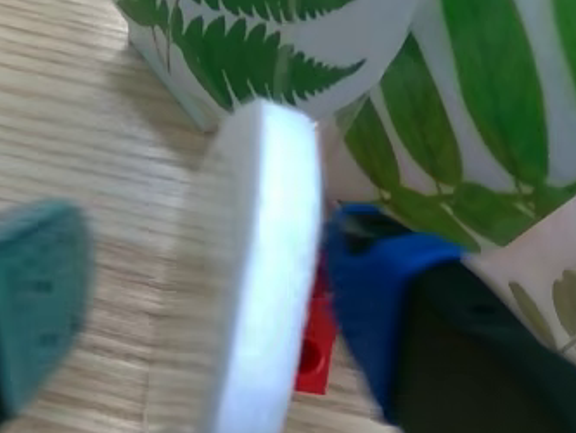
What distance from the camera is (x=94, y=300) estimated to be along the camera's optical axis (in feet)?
0.541

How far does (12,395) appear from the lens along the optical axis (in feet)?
0.295

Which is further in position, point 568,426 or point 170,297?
point 170,297

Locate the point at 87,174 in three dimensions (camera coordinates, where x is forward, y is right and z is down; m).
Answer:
(0.170, -0.051, -0.011)

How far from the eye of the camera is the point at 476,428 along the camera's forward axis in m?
0.071

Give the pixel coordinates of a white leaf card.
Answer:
(239, 302)

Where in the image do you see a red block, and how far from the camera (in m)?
[312, 357], 0.152 m

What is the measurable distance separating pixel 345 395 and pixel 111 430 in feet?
0.189

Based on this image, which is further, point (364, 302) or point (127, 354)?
point (127, 354)

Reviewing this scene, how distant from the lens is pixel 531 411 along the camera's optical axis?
61 millimetres

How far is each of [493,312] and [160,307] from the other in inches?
4.26

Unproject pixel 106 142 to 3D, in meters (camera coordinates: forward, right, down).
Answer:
(0.172, -0.047, -0.019)

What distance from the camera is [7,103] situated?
0.170 metres

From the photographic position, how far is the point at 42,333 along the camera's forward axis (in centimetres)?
9.7

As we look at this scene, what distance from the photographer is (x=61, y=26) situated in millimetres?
176

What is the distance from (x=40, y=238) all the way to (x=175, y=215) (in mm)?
78

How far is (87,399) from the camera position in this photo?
0.527ft

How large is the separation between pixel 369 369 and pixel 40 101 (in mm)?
119

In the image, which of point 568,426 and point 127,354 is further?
point 127,354
